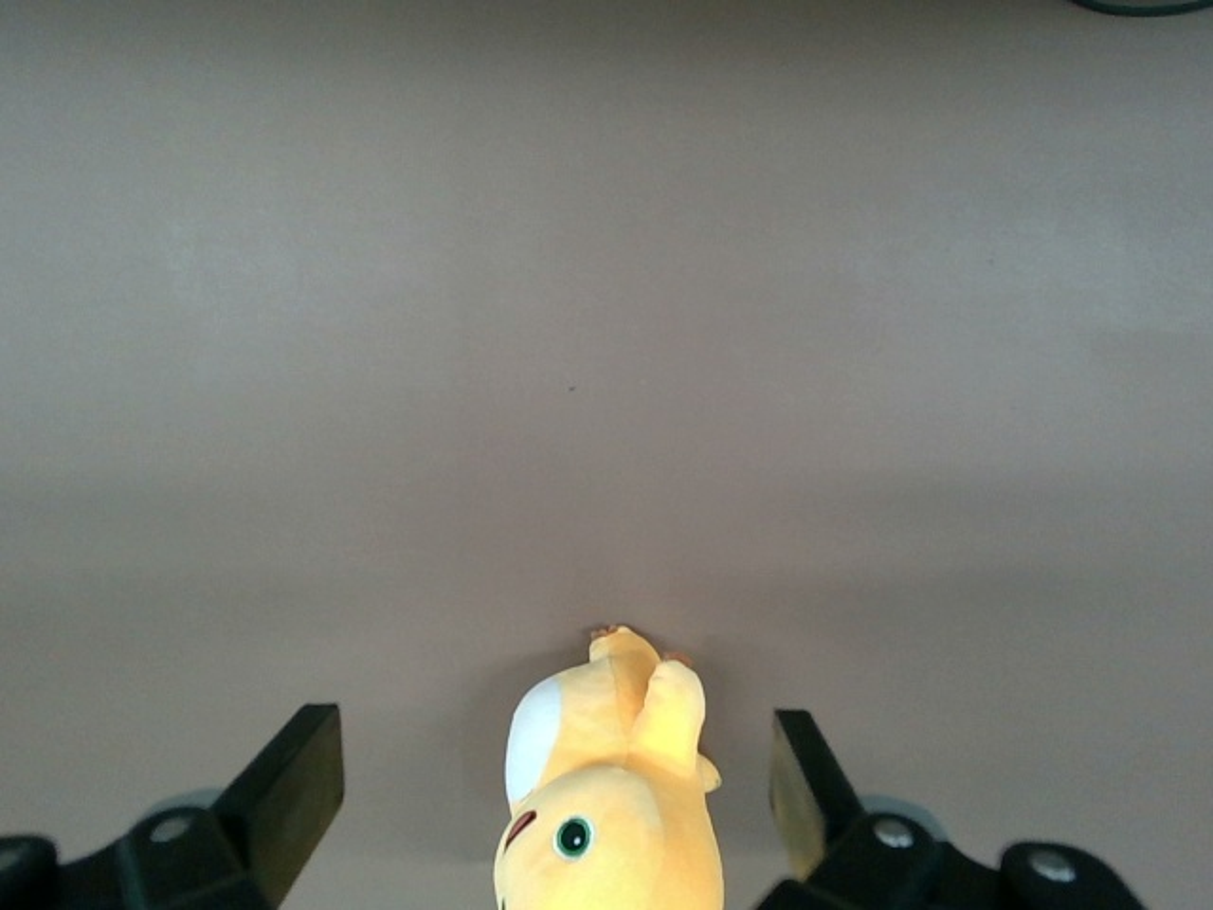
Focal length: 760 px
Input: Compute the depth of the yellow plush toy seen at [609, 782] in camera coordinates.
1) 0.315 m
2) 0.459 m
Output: 2
